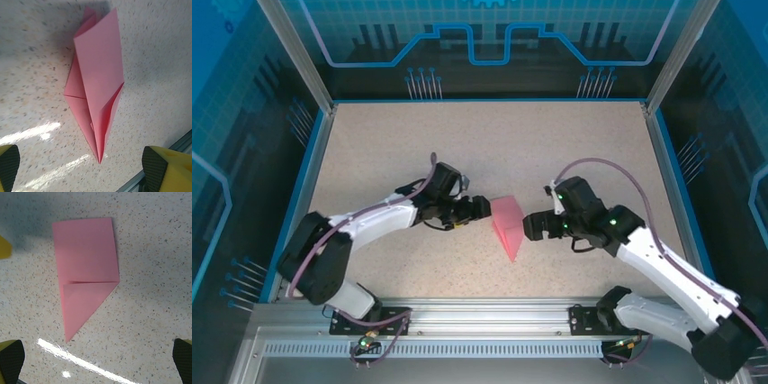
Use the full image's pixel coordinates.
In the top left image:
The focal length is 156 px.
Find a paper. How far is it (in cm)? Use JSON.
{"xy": [96, 85], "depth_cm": 16.7}
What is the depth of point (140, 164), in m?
0.332
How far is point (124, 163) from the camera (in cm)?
28.7
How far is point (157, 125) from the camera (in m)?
0.346
